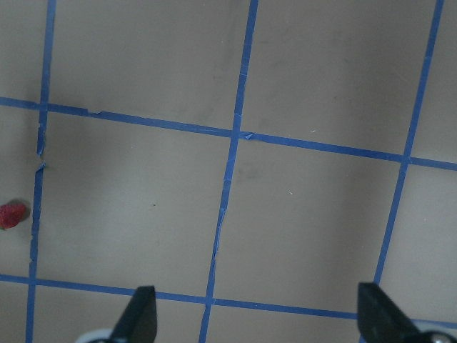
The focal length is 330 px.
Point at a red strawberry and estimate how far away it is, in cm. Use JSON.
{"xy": [11, 212], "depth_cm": 41.4}
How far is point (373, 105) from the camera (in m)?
0.439
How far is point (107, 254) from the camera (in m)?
0.453
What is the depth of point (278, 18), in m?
0.413
